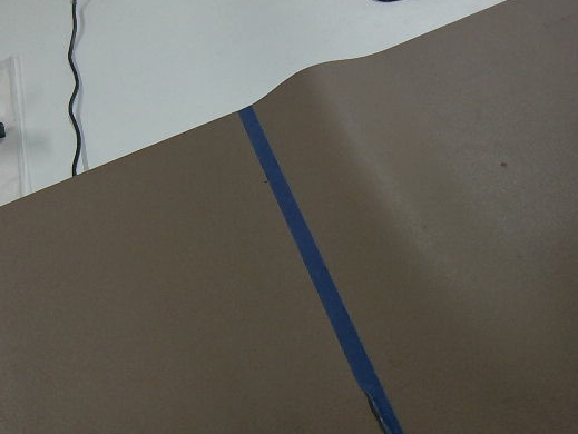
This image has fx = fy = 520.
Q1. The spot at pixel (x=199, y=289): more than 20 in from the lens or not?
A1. No

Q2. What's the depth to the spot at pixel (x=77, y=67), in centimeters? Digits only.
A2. 57.1

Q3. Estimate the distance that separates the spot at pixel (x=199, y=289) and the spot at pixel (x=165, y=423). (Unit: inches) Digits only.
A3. 2.8

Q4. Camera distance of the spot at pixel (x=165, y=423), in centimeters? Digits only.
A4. 25.8

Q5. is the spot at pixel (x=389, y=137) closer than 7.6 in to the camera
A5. No

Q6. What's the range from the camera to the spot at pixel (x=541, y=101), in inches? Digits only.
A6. 12.2

